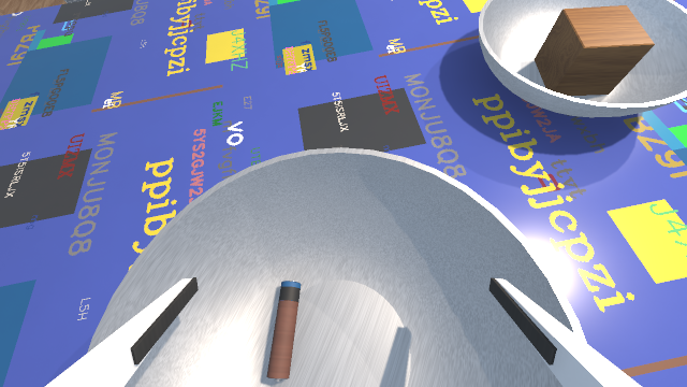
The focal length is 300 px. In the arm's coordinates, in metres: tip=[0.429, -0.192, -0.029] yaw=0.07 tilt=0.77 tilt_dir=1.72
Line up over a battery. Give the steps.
Battery: pixel (283, 331)
Where the gripper would land if lowered straight down: (351, 304)
Error right in the image: about -0.032 m
Error up in the image: about -0.014 m
Image right, in the arm's axes = (cos(yaw), sin(yaw)) = (cos(0.07), sin(0.07)) = (0.998, 0.070)
Image up, in the arm's axes = (-sin(yaw), cos(yaw)) = (-0.070, 0.998)
Move = error right * image right + error up * image up = -0.032 * (0.998, 0.070) + (-0.014) * (-0.070, 0.998) = (-0.031, -0.016) m
Target = tip + move = (0.429, -0.192) + (-0.031, -0.016) = (0.398, -0.208) m
Distance to move = sqrt((-0.031)^2 + (-0.016)^2) = 0.035 m
Lined up to begin with (within 0.02 m)? 0.035 >= 0.02, so no
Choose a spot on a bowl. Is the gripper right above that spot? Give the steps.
Bowl: pixel (359, 275)
Where the gripper would land if lowered straight down: (351, 304)
Error right in the image: about 0.005 m
Error up in the image: about 0.015 m
Image right, in the arm's axes = (cos(yaw), sin(yaw)) = (cos(0.07), sin(0.07)) = (0.998, 0.070)
Image up, in the arm's axes = (-sin(yaw), cos(yaw)) = (-0.070, 0.998)
Move = error right * image right + error up * image up = 0.005 * (0.998, 0.070) + 0.015 * (-0.070, 0.998) = (0.004, 0.015) m
Target = tip + move = (0.429, -0.192) + (0.004, 0.015) = (0.433, -0.177) m
Distance to move = sqrt(0.004^2 + 0.015^2) = 0.016 m
Lined up (within 0.02 m)? 0.016 < 0.02, so yes
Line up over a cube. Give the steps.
Cube: pixel (592, 49)
Where the gripper would land if lowered straight down: (351, 304)
Error right in the image: about 0.152 m
Error up in the image: about 0.140 m
Image right, in the arm's axes = (cos(yaw), sin(yaw)) = (cos(0.07), sin(0.07)) = (0.998, 0.070)
Image up, in the arm's axes = (-sin(yaw), cos(yaw)) = (-0.070, 0.998)
Move = error right * image right + error up * image up = 0.152 * (0.998, 0.070) + 0.140 * (-0.070, 0.998) = (0.142, 0.150) m
Target = tip + move = (0.429, -0.192) + (0.142, 0.150) = (0.571, -0.042) m
Distance to move = sqrt(0.142^2 + 0.150^2) = 0.207 m
Lined up to begin with (within 0.02 m)? 0.207 >= 0.02, so no
